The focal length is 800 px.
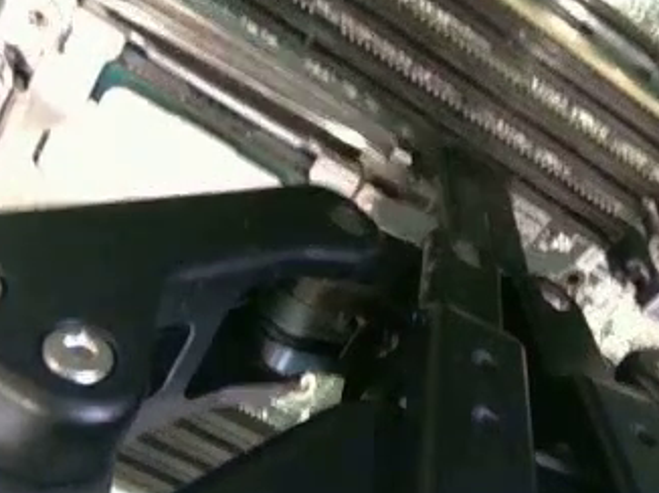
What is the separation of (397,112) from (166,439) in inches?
4.22

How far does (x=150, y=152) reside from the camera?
0.509 ft

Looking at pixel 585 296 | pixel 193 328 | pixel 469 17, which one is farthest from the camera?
pixel 585 296

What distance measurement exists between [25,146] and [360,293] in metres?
0.08

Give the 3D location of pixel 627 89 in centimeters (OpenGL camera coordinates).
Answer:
(5.4, 2.9, -14.1)

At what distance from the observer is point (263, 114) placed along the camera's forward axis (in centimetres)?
15.2

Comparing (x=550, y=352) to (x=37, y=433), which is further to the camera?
(x=550, y=352)

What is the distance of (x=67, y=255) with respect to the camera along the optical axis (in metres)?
0.08

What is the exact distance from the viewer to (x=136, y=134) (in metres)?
0.15

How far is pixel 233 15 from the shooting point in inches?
5.68

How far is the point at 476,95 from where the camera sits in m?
0.15

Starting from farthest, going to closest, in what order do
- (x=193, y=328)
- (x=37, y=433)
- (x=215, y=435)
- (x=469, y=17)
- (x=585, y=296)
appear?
(x=215, y=435)
(x=585, y=296)
(x=469, y=17)
(x=193, y=328)
(x=37, y=433)

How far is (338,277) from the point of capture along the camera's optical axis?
4.21 inches

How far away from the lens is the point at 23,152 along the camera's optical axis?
0.16m

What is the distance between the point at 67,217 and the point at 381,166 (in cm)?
8.0

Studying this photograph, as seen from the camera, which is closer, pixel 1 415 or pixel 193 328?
pixel 1 415

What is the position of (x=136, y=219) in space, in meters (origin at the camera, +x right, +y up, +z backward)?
(-0.022, 0.003, -0.093)

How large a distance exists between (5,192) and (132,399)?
0.11 m

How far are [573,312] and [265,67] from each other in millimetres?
71

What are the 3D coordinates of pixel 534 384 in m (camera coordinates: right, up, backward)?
(0.027, -0.018, -0.104)

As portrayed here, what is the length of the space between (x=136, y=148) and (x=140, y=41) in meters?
0.02

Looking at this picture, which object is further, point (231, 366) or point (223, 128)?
point (223, 128)

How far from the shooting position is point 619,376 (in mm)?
114
